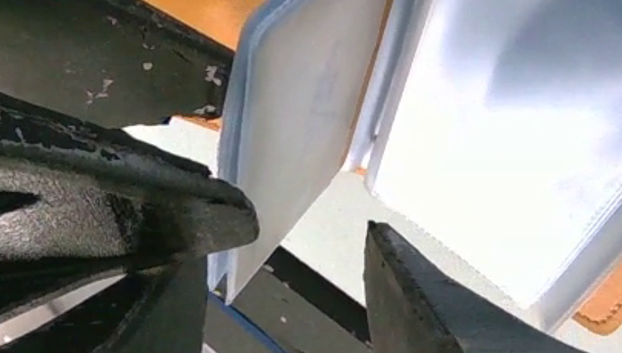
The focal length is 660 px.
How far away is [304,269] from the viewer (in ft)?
0.909

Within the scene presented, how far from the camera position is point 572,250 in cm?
15.3

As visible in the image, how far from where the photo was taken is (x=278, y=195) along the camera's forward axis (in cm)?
14.2

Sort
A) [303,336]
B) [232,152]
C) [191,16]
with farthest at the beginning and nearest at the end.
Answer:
[303,336] → [191,16] → [232,152]

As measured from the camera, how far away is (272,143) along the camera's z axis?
125mm

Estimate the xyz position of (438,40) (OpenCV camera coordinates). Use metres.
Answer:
(0.027, -0.029, 0.143)

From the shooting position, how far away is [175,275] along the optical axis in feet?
0.351

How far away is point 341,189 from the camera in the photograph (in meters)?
0.227

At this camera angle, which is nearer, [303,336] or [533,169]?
[533,169]

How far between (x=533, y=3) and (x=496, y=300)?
0.110m

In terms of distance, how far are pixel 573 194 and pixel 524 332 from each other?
0.065 metres

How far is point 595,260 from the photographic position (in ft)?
0.494

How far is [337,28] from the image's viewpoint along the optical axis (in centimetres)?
12.4

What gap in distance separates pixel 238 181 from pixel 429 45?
5.5cm

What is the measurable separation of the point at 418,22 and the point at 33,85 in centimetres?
8.0

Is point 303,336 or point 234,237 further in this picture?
point 303,336

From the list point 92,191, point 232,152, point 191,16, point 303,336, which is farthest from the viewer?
point 303,336

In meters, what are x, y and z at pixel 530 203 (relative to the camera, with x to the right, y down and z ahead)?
(0.050, 0.006, 0.153)

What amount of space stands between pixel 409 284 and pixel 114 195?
0.046 m

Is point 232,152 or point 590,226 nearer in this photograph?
point 232,152

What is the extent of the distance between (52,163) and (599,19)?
0.317 feet

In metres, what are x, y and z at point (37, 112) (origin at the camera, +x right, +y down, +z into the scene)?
(-0.037, -0.009, 0.087)

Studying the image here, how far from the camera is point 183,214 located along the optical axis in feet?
0.330
